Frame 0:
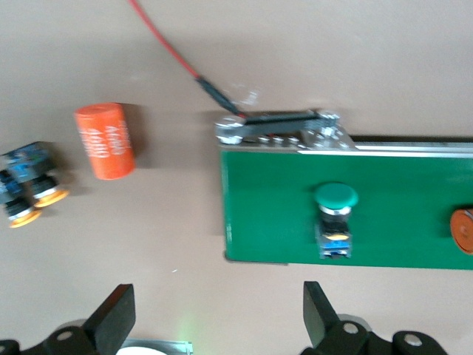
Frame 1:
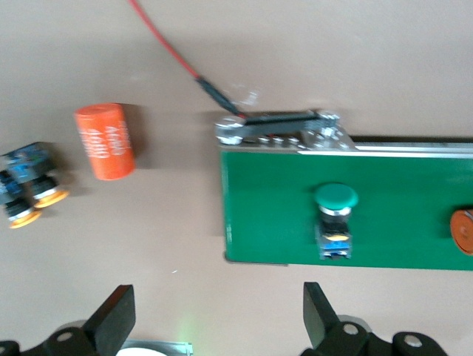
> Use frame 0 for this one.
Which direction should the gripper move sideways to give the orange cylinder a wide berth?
right
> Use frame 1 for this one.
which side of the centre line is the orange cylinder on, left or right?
left
